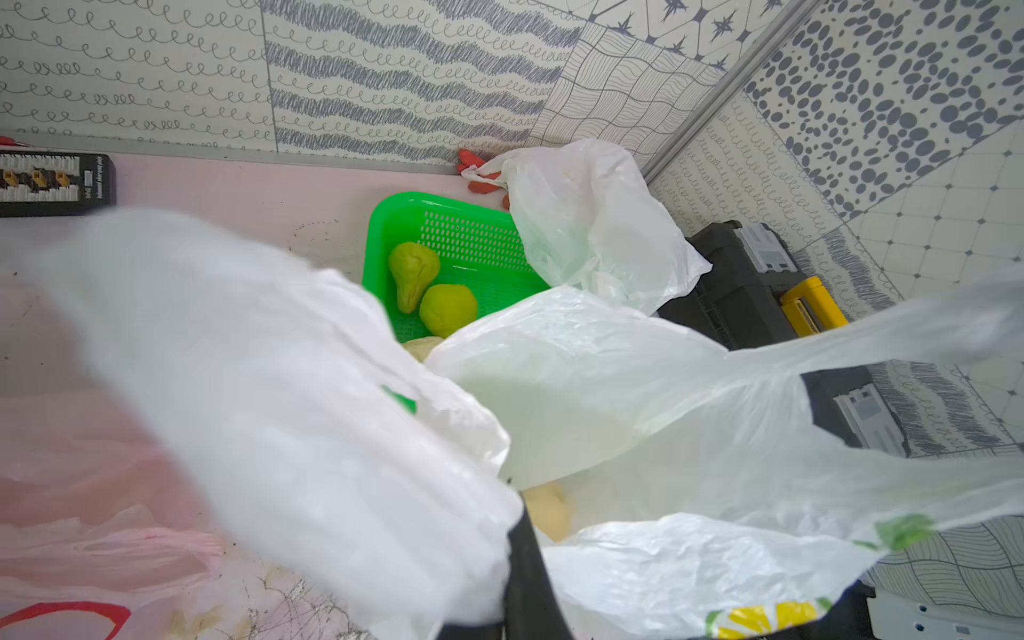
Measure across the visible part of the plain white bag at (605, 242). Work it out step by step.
True size: about 29.8 cm
Endpoints: (533, 147), (656, 310)
Apparent size = sqrt((656 - 533)^2 + (310 - 147)^2) = 204 px
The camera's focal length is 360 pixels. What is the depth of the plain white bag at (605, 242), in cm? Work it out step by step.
Depth = focal length * true size / apparent size = 360 * 29.8 / 204 = 52.6 cm
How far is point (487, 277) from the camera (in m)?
0.566
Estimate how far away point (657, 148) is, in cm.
85.3
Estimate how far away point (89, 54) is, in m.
0.375
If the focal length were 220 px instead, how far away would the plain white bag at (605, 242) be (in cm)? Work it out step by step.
Depth = focal length * true size / apparent size = 220 * 29.8 / 204 = 32.1 cm
